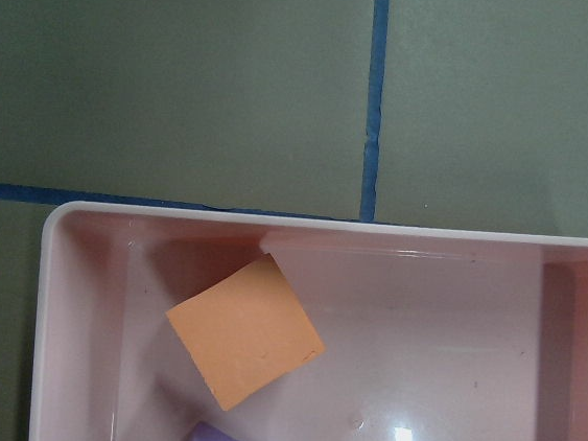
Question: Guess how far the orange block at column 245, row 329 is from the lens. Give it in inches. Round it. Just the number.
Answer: 10

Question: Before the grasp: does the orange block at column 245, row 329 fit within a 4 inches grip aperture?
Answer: Yes.

